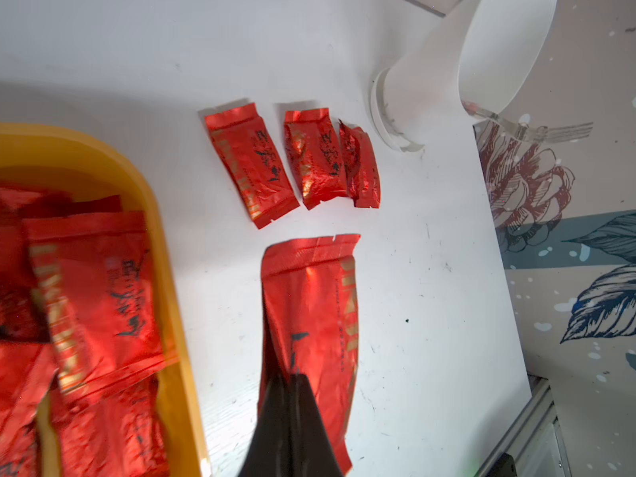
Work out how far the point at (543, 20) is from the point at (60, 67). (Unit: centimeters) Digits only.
44.8

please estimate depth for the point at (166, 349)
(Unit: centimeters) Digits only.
16.3

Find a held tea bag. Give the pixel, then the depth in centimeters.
(311, 305), 10.1 cm

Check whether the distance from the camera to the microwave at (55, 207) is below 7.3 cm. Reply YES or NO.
microwave not found

